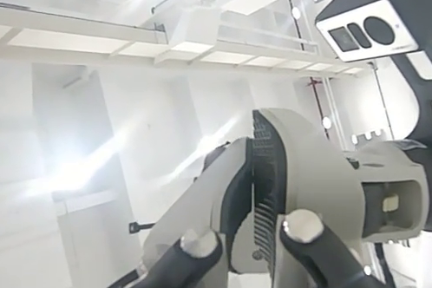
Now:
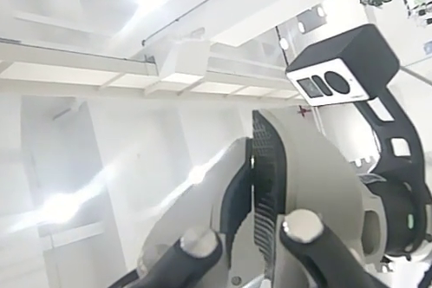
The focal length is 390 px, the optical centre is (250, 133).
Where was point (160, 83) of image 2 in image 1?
[170, 52]
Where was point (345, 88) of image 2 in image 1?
[388, 37]
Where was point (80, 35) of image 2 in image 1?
[89, 1]
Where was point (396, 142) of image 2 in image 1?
out of view
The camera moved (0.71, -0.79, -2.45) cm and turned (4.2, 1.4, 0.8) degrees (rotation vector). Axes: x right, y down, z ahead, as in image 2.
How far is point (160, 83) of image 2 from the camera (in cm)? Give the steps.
Match in image 1: (170, 52)
Lens distortion: small
With the camera's turn undone = (170, 52) rotated by (-4.2, -1.4, -0.8) degrees = (160, 82)
Shift in y = 82 - 83 = -1 px, too small to triangulate
Depth: about 596.3 cm
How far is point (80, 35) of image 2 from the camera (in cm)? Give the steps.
Match in image 1: (89, 1)
Lens distortion: small
With the camera's turn undone = (89, 1) rotated by (-4.2, -1.4, -0.8) degrees = (80, 33)
Shift in y = 33 - 35 = -2 px, too small to triangulate
Depth: about 516.3 cm
